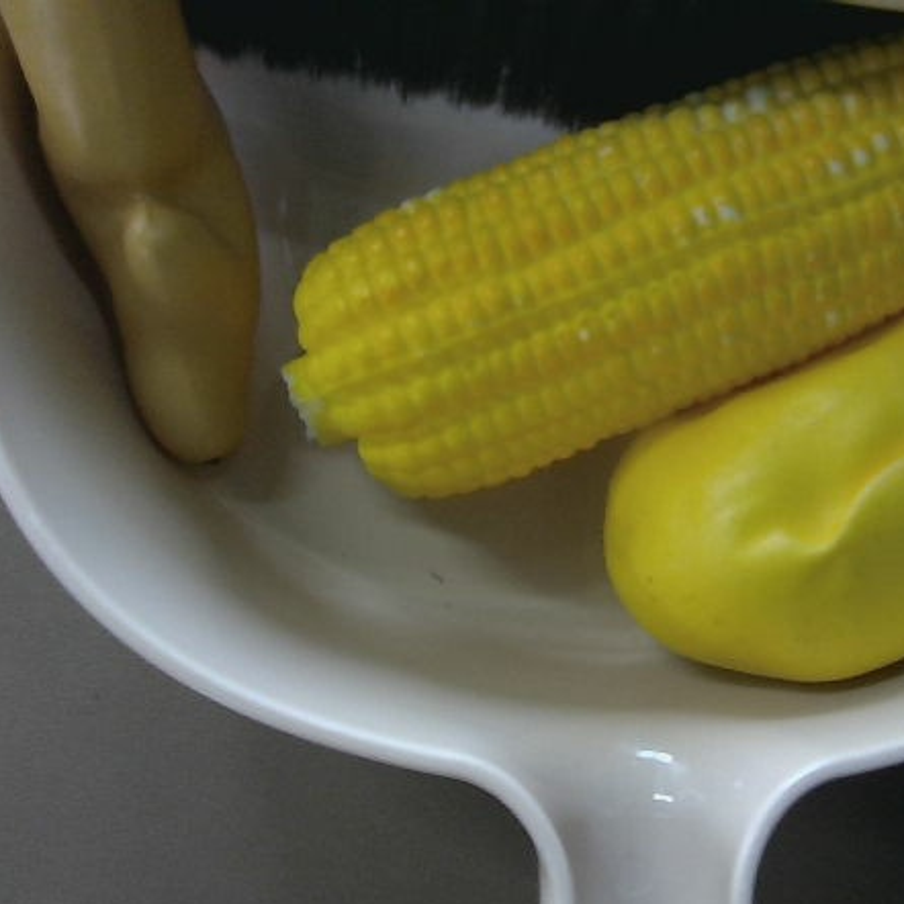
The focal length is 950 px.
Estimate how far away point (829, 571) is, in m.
0.14
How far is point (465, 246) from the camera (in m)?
0.15
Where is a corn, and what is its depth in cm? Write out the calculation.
Pixel: (673, 254)
Endpoints: (712, 90), (819, 351)
Apparent size = sqrt((819 - 712)**2 + (351 - 90)**2) = 282 px
Physical size ~ 4.5 cm
Distance = focal length * physical size / apparent size = 950 * 4.5 / 282 = 15.2 cm
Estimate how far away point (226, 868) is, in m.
0.19
